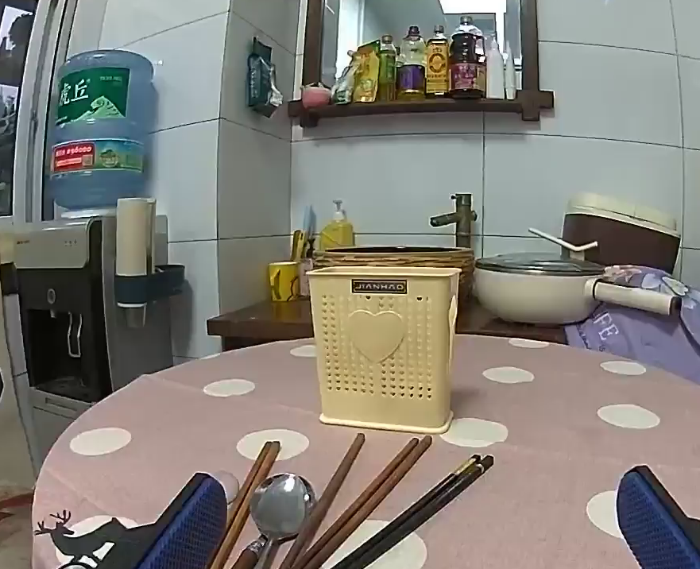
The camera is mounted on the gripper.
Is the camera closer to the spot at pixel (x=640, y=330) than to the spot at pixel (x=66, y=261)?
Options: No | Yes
Yes
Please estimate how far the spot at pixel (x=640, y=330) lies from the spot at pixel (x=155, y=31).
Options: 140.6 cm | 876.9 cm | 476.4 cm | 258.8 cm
140.6 cm
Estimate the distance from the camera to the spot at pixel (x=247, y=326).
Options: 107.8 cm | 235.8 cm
107.8 cm
